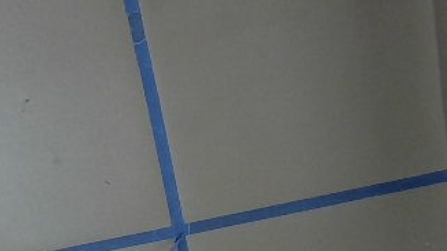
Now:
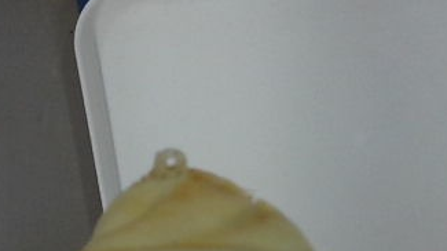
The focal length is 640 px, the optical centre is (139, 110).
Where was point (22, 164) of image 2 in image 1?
[394, 32]
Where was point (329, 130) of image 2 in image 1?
out of view
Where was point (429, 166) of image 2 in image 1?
out of view
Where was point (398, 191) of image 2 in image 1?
out of view
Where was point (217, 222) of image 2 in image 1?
out of view
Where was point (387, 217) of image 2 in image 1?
out of view
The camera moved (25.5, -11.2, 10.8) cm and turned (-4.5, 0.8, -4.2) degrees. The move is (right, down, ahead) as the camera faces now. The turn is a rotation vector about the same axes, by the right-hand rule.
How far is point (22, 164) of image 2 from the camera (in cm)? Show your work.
Match in image 1: (394, 32)
Lens distortion: small
With the camera's turn undone = (394, 32) rotated by (4.5, -0.8, 4.2) degrees = (393, 0)
Disparity in x = 393 - 22 = 371 px
Pixels from centre = 393 - 139 = 254 px
Depth = (focal length * move right - pixels from centre * move ahead) / disparity = (640 * 25.5 - 254 * 10.8) / 371 = (16320 - 2743.2) / 371 = 13576.8 / 371 = 36.6 cm
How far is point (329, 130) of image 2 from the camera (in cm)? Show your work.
Match in image 1: out of view, so can't triangulate
Estimated depth ≈ 36.0 cm
